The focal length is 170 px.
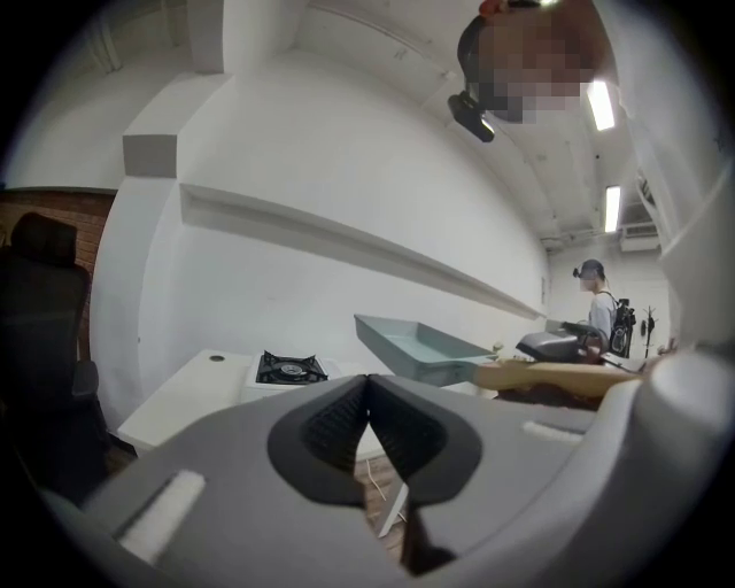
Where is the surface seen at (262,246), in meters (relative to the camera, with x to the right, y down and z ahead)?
(-0.554, -0.239, 0.802)

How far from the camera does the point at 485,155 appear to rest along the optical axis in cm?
163.7

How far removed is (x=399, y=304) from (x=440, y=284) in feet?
1.493

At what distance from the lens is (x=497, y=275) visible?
5.079ft

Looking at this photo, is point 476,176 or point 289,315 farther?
point 476,176

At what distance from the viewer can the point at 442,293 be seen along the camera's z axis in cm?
138.2

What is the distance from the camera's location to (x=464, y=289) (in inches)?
60.23

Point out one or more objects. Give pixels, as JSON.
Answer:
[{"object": "pan", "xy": [419, 351]}]

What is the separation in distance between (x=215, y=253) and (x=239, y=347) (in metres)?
0.493

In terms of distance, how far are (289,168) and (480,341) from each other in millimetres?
2209

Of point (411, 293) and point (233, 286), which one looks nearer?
point (233, 286)

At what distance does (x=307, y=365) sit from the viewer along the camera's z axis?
54.0 centimetres

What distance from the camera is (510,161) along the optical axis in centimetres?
157.0

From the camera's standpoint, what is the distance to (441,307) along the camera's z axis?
137.2 centimetres

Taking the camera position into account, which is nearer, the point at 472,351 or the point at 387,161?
the point at 472,351

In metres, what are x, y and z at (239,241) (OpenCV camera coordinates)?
(-0.663, -0.259, 0.747)

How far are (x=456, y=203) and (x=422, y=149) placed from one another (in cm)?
52.7

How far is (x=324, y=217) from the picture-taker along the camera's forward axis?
0.790 metres
